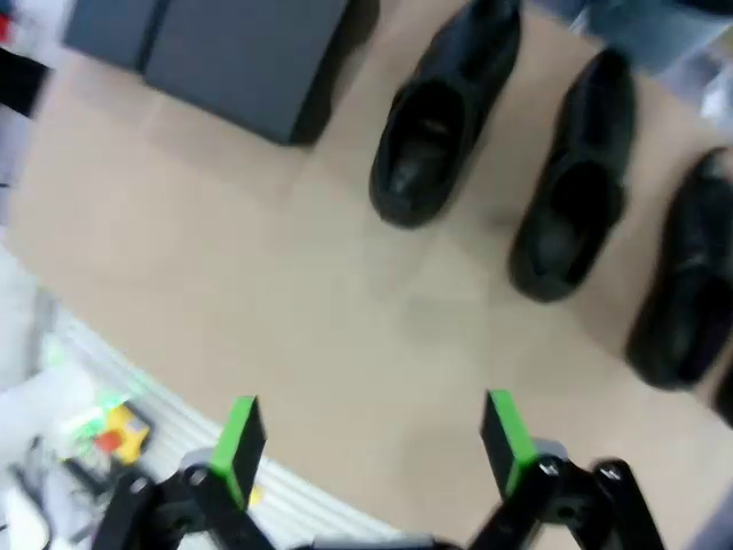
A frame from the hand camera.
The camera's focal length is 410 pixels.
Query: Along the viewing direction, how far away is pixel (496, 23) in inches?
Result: 13.2 inches.
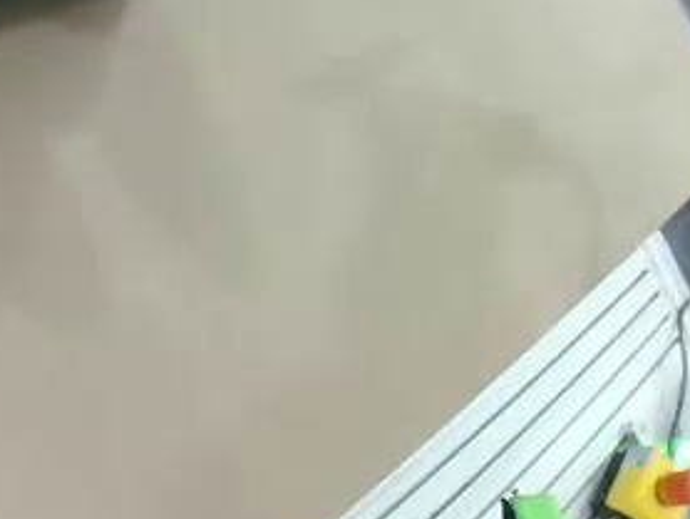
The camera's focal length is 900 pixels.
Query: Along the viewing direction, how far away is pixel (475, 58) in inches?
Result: 27.9 inches.
